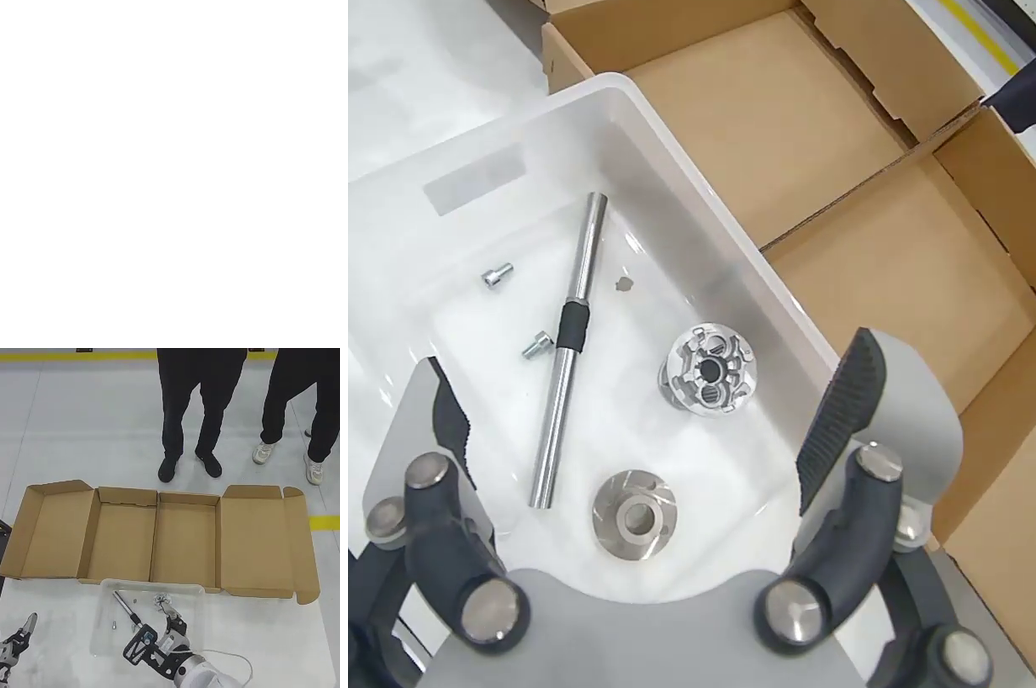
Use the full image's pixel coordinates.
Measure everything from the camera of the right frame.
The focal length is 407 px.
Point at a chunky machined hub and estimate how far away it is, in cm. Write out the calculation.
Position in the image: (709, 381)
Opposite edges: (670, 351), (752, 393)
Size in the image = √((752 − 670)² + (393 − 351)²) = 92 px
True size ≈ 5.8 cm
Distance = focal length × true size ÷ size in the image = 407 × 5.8 ÷ 92 = 25.7 cm
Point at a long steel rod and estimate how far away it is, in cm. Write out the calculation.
Position in the image: (568, 359)
Opposite edges: (535, 508), (601, 194)
Size in the image = √((601 − 535)² + (508 − 194)²) = 321 px
True size ≈ 21.9 cm
Distance = focal length × true size ÷ size in the image = 407 × 21.9 ÷ 321 = 27.8 cm
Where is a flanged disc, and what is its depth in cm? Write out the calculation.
Position in the image: (635, 519)
Opposite edges: (596, 491), (669, 538)
Size in the image = √((669 − 596)² + (538 − 491)²) = 87 px
True size ≈ 5.5 cm
Distance = focal length × true size ÷ size in the image = 407 × 5.5 ÷ 87 = 25.7 cm
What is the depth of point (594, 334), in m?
0.293
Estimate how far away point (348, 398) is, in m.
0.245
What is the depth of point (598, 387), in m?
0.284
